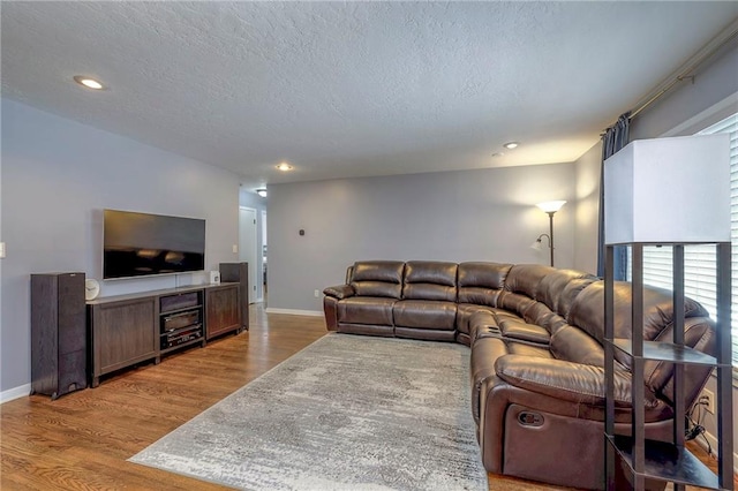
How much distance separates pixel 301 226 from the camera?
225 inches

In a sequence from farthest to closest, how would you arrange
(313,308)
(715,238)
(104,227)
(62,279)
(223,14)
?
(313,308)
(104,227)
(62,279)
(223,14)
(715,238)

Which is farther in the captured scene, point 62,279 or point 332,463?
point 62,279

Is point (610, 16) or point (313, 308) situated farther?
point (313, 308)

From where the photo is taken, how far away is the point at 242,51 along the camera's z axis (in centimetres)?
188

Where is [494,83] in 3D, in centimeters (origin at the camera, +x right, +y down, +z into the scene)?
(89, -116, 227)

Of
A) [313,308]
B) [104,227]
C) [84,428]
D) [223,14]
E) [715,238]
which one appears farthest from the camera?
[313,308]

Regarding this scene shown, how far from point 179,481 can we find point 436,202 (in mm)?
4464

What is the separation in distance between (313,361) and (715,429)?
9.86 feet

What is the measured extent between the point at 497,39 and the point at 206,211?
4.12m

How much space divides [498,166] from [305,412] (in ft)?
13.7

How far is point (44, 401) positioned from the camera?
8.18 ft

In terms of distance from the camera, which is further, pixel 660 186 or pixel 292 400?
pixel 292 400

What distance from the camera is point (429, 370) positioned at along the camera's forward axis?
305cm

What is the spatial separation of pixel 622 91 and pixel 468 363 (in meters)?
2.66

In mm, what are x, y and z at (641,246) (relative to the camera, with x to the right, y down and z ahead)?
(1036, 2, 1203)

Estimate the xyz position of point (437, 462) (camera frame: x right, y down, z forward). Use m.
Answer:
(0.38, 1.20, 1.75)

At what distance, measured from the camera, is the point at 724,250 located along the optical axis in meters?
1.19

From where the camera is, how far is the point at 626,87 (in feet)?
7.60

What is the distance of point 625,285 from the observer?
6.74 ft

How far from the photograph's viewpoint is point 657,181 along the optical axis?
3.95ft

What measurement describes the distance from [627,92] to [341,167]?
3.31 meters

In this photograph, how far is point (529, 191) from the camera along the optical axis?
468 cm
